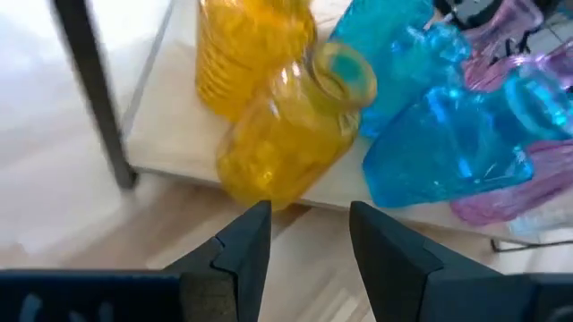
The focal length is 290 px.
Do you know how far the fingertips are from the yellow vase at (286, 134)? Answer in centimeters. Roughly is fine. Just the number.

5

